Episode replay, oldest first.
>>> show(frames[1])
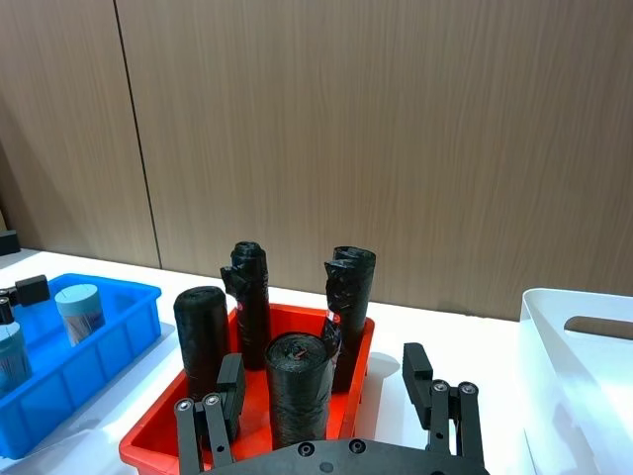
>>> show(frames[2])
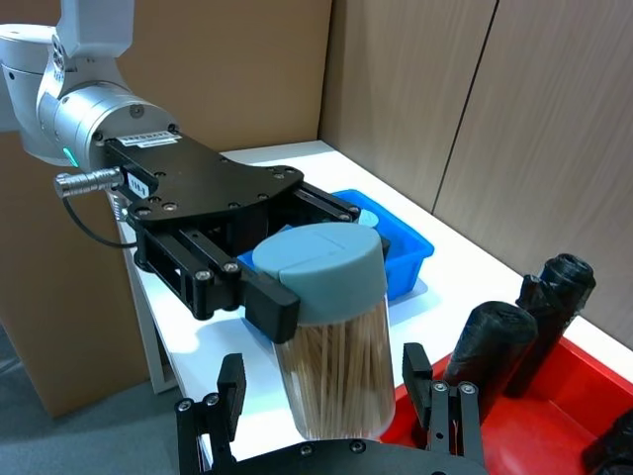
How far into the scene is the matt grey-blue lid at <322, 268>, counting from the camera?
13 cm

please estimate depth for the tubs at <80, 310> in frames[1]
49 cm

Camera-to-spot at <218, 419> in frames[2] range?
13 cm

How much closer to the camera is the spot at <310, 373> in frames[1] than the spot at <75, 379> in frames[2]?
69 cm

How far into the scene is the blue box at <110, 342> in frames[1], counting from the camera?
46 cm

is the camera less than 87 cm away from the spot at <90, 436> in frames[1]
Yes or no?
yes

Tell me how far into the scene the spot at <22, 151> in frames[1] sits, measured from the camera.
76 cm

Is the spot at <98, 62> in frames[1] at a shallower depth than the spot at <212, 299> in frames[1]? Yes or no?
no

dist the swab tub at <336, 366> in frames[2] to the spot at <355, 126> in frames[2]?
77 cm

